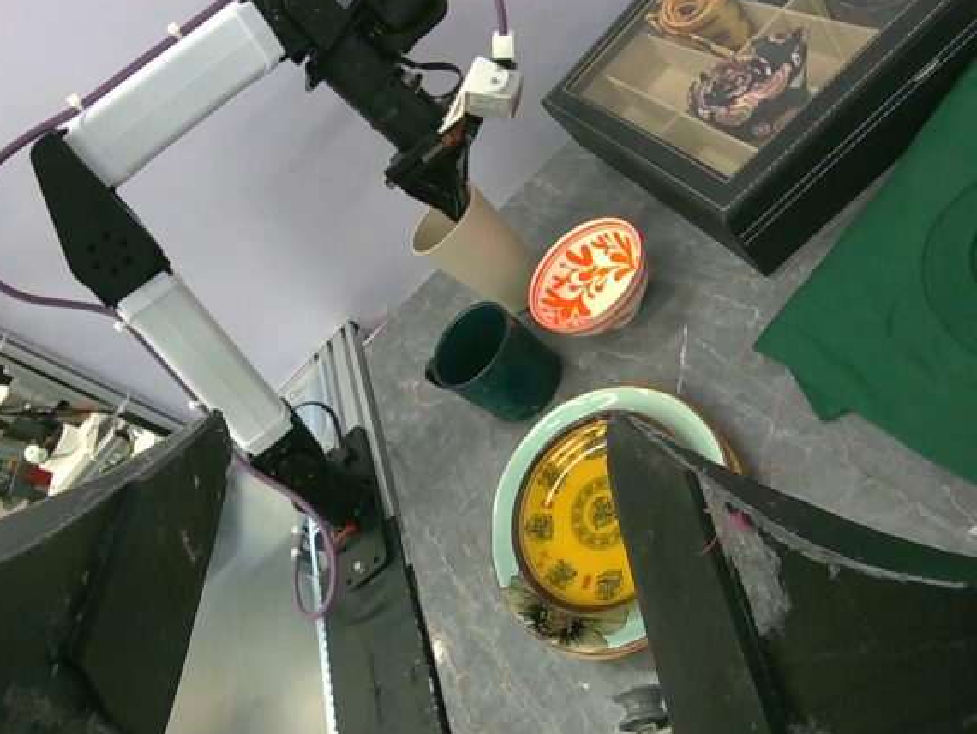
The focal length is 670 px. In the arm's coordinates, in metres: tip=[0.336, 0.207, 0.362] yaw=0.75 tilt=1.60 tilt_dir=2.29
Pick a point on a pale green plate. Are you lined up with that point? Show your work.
Pale green plate: at (617, 633)
Spot straight below the gripper: (874, 723)
Offset right in the image ≈ -0.118 m
Offset up in the image ≈ 0.066 m
Image right, in the arm's axes = (cos(yaw), sin(yaw)) = (cos(0.75), sin(0.75)) = (0.732, 0.682)
Image up, in the arm's axes = (-sin(yaw), cos(yaw)) = (-0.682, 0.732)
Move = offset right * image right + offset up * image up = -0.118 * (0.732, 0.682) + 0.066 * (-0.682, 0.732) = (-0.131, -0.032) m
Target = tip + move = (0.336, 0.207) + (-0.131, -0.032) = (0.205, 0.175) m
Length of the move = sqrt((-0.131)^2 + (-0.032)^2) = 0.135 m
Lined up (within 0.02 m)? 0.135 >= 0.02, so no
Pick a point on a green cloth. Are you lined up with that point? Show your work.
Green cloth: at (876, 336)
Spot straight below the gripper: (874, 723)
Offset right in the image ≈ 0.094 m
Offset up in the image ≈ 0.195 m
Image right, in the arm's axes = (cos(yaw), sin(yaw)) = (cos(0.75), sin(0.75)) = (0.732, 0.682)
Image up, in the arm's axes = (-sin(yaw), cos(yaw)) = (-0.682, 0.732)
Move = offset right * image right + offset up * image up = 0.094 * (0.732, 0.682) + 0.195 * (-0.682, 0.732) = (-0.064, 0.207) m
Target = tip + move = (0.336, 0.207) + (-0.064, 0.207) = (0.272, 0.414) m
Length of the move = sqrt((-0.064)^2 + 0.207^2) = 0.217 m
Lined up (within 0.02 m)? 0.217 >= 0.02, so no
